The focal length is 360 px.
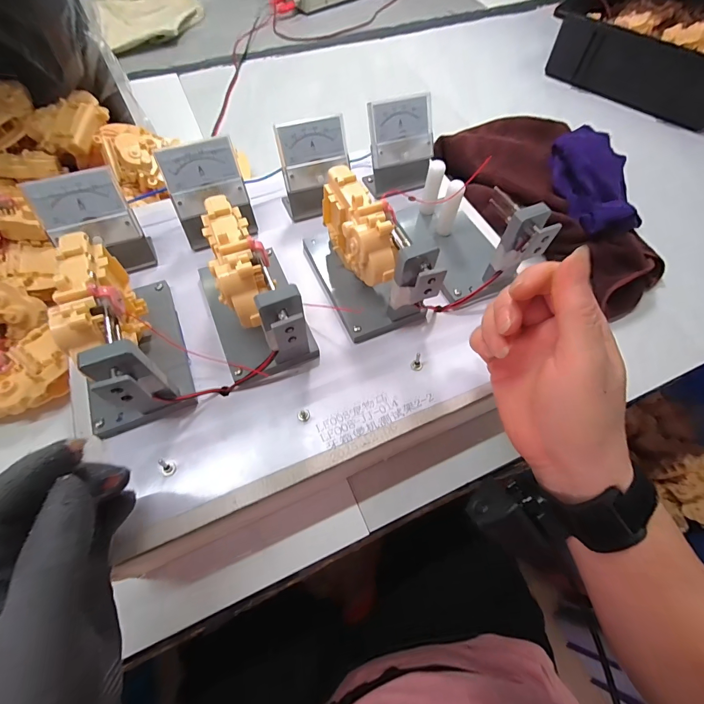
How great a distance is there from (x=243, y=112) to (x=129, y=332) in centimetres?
48.9

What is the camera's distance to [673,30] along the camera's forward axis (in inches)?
23.83

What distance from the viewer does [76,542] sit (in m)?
0.152

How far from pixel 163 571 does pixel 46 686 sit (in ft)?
0.497

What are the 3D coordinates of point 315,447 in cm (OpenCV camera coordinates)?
(-2.6, 6.8, 25.6)

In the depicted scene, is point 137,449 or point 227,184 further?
point 227,184

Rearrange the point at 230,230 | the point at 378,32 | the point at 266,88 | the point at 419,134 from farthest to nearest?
1. the point at 378,32
2. the point at 266,88
3. the point at 419,134
4. the point at 230,230

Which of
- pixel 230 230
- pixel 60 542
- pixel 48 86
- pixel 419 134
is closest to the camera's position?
pixel 60 542

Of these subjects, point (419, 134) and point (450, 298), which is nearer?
point (450, 298)

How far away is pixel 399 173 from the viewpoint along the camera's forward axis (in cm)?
39.7

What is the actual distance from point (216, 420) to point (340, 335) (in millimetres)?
116

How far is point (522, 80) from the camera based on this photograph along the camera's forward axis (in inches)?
25.88

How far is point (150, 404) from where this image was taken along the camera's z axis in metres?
0.255

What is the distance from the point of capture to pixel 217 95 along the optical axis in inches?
23.75

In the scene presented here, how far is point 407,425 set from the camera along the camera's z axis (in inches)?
10.47

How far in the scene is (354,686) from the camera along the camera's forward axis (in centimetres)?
31.8

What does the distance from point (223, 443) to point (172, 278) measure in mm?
165

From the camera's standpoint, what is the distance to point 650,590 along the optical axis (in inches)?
8.41

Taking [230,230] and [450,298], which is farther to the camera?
[450,298]

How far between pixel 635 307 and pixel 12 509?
0.546 meters

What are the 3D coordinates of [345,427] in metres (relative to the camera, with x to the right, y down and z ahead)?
(-0.005, 0.055, 0.265)

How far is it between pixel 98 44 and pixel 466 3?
80.9cm

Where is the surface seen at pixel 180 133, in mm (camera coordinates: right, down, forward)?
(-255, -325, 538)
